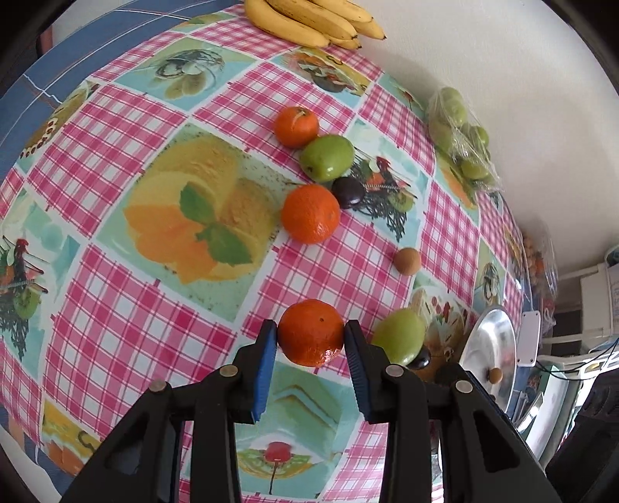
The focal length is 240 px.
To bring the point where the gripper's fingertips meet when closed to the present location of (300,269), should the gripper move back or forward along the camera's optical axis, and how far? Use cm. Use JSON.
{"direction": "forward", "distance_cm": 4.0}

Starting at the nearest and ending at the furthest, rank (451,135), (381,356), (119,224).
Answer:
(381,356) → (119,224) → (451,135)

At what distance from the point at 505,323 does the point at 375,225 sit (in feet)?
0.867

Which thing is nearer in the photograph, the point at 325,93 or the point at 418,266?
the point at 418,266

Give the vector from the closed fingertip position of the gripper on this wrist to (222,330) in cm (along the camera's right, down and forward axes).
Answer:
(-5.5, 0.6, 1.0)

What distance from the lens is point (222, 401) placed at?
0.202 feet

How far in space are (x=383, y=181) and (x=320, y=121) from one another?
0.292ft

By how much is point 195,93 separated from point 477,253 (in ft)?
1.300

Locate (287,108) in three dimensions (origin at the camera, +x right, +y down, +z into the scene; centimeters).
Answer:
(-1.7, -12.7, 16.1)

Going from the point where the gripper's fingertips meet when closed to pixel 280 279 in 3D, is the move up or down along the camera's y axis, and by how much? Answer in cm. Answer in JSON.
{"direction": "up", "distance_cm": 2.5}

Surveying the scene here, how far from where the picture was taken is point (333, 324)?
120 mm

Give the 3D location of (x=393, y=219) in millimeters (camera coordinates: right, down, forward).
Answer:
(82, -45, 218)

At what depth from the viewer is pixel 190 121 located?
152 millimetres

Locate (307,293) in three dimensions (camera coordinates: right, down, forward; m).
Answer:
(-0.001, 0.019, 0.169)

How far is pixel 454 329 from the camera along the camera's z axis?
23.4 cm

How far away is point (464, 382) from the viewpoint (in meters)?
0.065

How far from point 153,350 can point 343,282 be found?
14.5cm

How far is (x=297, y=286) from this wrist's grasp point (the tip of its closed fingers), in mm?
42

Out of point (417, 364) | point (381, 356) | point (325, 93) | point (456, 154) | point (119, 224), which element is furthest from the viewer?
point (456, 154)

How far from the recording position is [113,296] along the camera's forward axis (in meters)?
0.113

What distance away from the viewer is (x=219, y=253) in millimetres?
149

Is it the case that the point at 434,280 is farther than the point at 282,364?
Yes

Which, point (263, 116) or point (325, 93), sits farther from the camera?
point (325, 93)

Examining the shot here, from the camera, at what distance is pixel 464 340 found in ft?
0.714

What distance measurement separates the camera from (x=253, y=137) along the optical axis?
0.567 feet

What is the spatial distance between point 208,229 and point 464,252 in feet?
0.979

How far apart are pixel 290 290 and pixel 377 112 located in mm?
247
